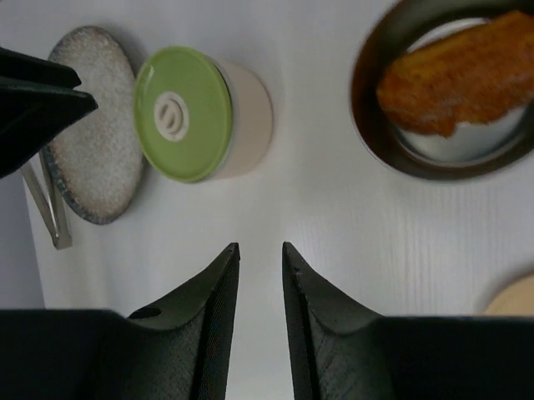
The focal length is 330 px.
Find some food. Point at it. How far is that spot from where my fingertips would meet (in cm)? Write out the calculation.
Where the fingertips would meet: pixel (258, 247), depth ≈ 14.9 cm
Food: pixel (470, 77), depth ≈ 18.0 cm
Ahead = object depth - fingertip depth = 18.0 - 14.9 = 3.1 cm
Right of the fingertips ≈ 11.7 cm
Down from the fingertips ≈ -9.0 cm
Straight-line distance = sqrt(ahead^2 + right^2 + down^2) = sqrt(3.1^2 + 11.7^2 + (-9.0)^2) = 15.1 cm
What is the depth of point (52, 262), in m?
0.637
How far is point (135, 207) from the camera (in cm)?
45.7
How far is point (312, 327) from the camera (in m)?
0.065
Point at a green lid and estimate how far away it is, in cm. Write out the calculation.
Position in the image: (182, 106)
Opposite edges: (182, 47), (182, 181)
Apparent span = 181 - 47 = 134 px
True span ≈ 11.2 cm
Distance = focal length * true span / apparent span = 330 * 11.2 / 134 = 27.6 cm
